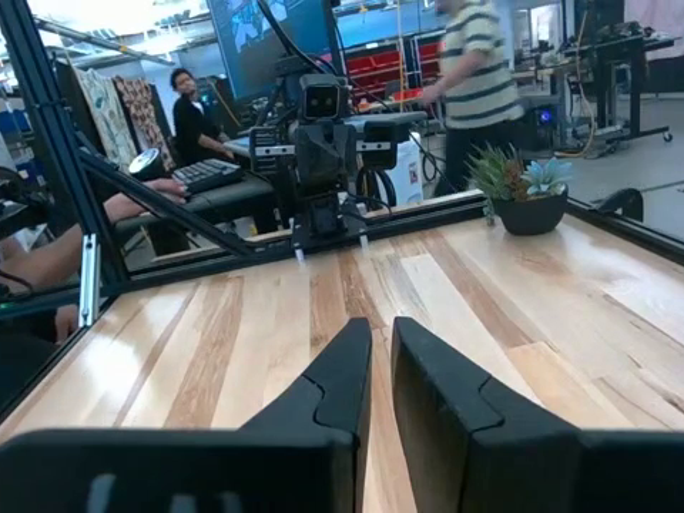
How far off is the surface at column 304, row 419 from whoever took this picture? Tell me briefly.
The depth of the surface at column 304, row 419 is 61mm.
Is the surface at column 361, row 39 or the surface at column 633, row 237 the nearer one? Use a full sentence.
Looking at the surface at column 361, row 39 and the surface at column 633, row 237, what sits nearer the lens is the surface at column 633, row 237.
Is the surface at column 432, row 436 in front of the surface at column 80, row 148, as seen from the camera? Reply YES or NO.
YES
What's the camera's distance to the surface at column 671, row 71? Use a full sentence.
Relative to the camera, the surface at column 671, row 71 sits at a depth of 4448mm.
Report the depth value at the surface at column 664, row 110. Use a full sentence.
The distance between the lens and the surface at column 664, row 110 is 4768mm.
Could you tell me how far apart the surface at column 432, row 436 and the surface at column 671, row 71 really are? Use a full sentence.
Going straight from the surface at column 432, row 436 to the surface at column 671, row 71 covers 5685mm.
Straight-line distance, the surface at column 664, row 110 to the surface at column 633, row 237? Use a full sentence.
Measured point to point, the surface at column 664, row 110 and the surface at column 633, row 237 are 5340mm apart.
